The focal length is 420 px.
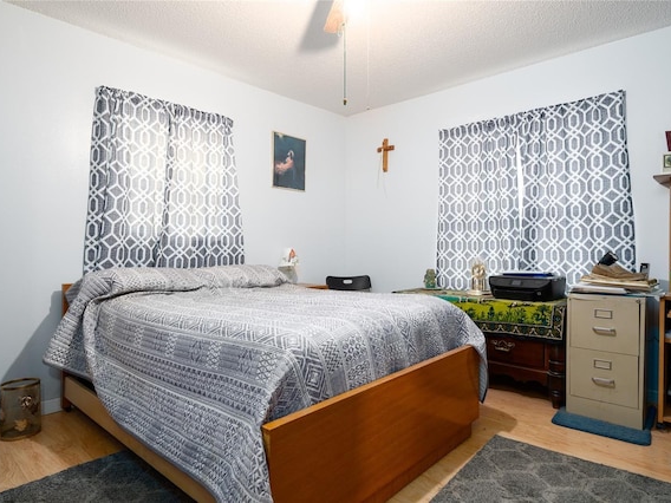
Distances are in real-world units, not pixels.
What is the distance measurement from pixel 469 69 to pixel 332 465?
10.8ft

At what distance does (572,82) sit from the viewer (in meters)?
3.22

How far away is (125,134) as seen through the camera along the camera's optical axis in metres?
3.05

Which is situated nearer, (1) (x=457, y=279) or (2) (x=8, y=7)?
(2) (x=8, y=7)

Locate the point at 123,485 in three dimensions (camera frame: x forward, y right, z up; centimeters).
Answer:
(185, -92, -102)

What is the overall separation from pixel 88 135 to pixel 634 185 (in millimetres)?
3821

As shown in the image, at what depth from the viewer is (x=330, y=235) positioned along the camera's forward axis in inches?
183

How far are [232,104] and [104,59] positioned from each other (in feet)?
3.45

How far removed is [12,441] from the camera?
2329 mm

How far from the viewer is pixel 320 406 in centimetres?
141

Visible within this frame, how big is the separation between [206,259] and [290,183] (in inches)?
47.9

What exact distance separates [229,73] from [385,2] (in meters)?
1.65

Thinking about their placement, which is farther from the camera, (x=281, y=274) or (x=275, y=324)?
(x=281, y=274)

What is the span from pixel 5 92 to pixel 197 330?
2.13 m

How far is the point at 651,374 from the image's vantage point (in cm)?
282

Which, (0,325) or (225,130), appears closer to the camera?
(0,325)

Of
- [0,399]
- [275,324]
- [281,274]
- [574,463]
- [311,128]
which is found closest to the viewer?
[275,324]

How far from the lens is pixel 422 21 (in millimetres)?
2759

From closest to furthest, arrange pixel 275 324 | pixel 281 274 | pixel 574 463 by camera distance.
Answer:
pixel 275 324
pixel 574 463
pixel 281 274

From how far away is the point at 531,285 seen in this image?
9.56 feet

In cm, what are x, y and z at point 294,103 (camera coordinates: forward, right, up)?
(430, -41, 151)

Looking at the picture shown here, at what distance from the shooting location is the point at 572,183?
3.19m

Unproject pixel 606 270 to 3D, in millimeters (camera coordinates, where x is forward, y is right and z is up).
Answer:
(2652, 1729, -124)
